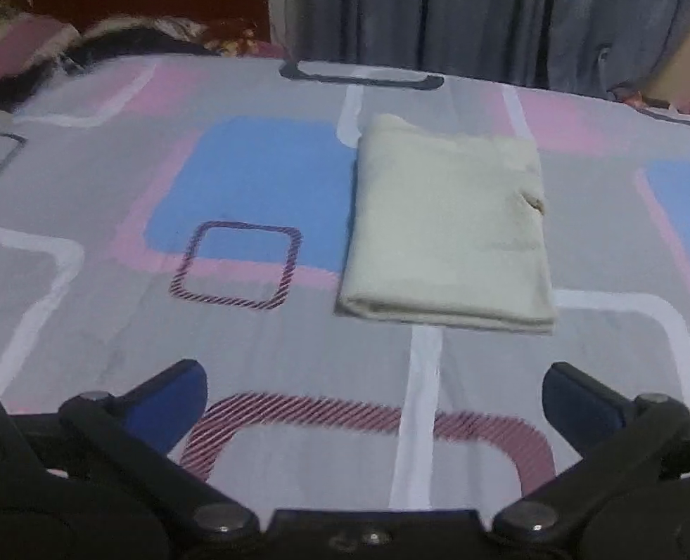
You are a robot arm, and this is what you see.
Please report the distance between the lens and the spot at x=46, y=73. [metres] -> About 1.056 metres from the camera.
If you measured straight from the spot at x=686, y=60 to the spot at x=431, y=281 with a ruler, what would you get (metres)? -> Approximately 1.528 metres.
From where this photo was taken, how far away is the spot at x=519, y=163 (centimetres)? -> 56.5 centimetres, roughly.
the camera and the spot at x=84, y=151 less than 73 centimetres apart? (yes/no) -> yes
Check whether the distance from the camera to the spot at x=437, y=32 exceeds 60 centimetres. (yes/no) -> yes
